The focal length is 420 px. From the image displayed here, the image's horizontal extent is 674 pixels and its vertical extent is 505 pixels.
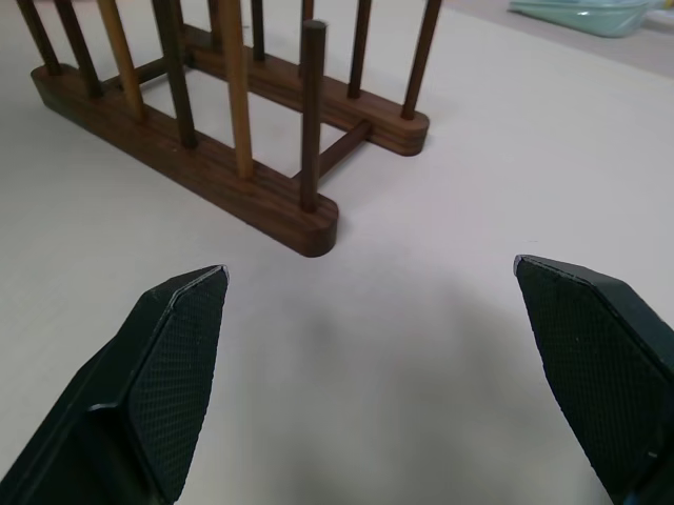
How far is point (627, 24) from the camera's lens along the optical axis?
390mm

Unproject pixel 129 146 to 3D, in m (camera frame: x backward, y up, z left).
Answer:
(-0.219, 0.056, 0.108)

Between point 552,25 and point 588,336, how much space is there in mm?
413

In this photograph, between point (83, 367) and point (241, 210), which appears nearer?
point (83, 367)

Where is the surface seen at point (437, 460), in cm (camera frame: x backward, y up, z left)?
(-12.5, -6.3, -3.2)

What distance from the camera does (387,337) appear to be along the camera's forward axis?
154 millimetres

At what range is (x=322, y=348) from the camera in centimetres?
14.9

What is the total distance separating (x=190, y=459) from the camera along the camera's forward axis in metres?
0.075

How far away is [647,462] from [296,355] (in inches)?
4.10

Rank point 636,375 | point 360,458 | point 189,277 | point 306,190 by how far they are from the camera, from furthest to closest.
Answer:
1. point 306,190
2. point 360,458
3. point 189,277
4. point 636,375

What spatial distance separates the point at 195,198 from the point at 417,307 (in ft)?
0.386

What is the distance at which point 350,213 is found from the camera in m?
0.200

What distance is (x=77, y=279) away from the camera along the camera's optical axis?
0.536ft

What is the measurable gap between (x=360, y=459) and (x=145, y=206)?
0.146 m

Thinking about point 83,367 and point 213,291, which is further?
point 213,291

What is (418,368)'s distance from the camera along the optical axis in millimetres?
145

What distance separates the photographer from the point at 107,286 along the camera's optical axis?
0.532 feet

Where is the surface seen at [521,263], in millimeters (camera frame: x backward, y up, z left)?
(-100, -3, -46)

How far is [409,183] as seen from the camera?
0.713 feet

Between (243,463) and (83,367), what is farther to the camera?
(243,463)

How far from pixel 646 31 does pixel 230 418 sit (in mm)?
494

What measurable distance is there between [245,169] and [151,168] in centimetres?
6.0

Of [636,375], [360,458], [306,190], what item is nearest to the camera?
[636,375]
